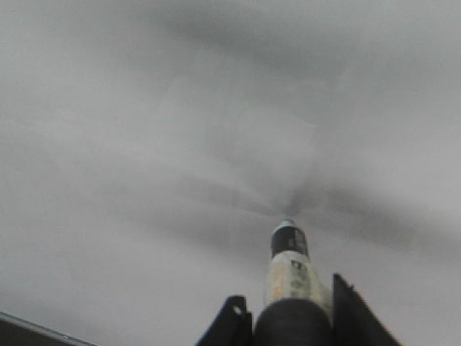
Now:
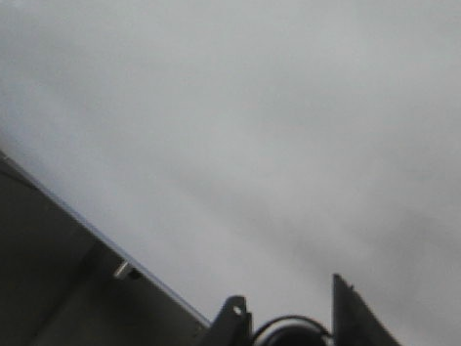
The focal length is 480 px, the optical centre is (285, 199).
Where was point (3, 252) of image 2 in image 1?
out of view
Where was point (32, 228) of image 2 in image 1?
out of view
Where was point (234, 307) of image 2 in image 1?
on the gripper
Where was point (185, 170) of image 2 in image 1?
out of view
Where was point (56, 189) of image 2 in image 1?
out of view
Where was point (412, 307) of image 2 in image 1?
[125, 231]
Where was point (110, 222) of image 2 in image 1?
out of view
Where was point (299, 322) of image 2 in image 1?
on the gripper
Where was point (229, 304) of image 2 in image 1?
on the gripper
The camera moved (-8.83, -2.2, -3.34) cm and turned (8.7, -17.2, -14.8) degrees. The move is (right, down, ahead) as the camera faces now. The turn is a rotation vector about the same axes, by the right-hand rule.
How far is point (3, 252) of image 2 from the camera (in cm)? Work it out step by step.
In image 1: out of view, so can't triangulate
Estimated depth ≈ 102.6 cm
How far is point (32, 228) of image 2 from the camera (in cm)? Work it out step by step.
In image 1: out of view, so can't triangulate
Estimated depth ≈ 107.5 cm
